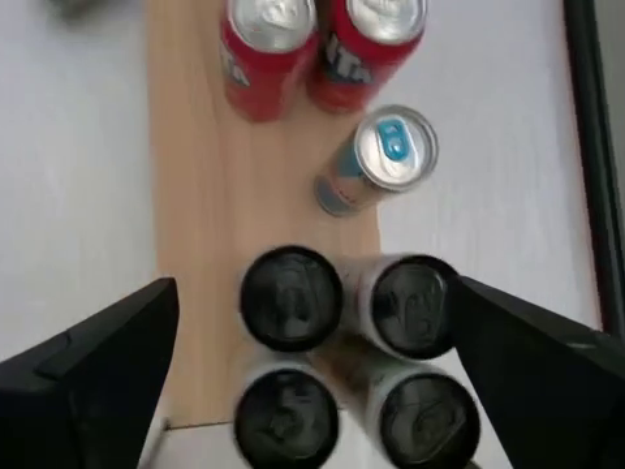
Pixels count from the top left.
Please estimate how far the spot at pixel (206, 44) lies from the spot at pixel (613, 120). (in cm)
Answer: My estimate is 45.3 centimetres.
I need the actual distance from the spot at pixel (581, 146) to the spot at pixel (400, 227), not the on-screen one. (in cm)
Answer: Estimated: 22.2 centimetres.
Is the spot at pixel (297, 183) nearer the camera than the spot at pixel (581, 146), or is it the reverse?
Answer: The spot at pixel (297, 183) is nearer.
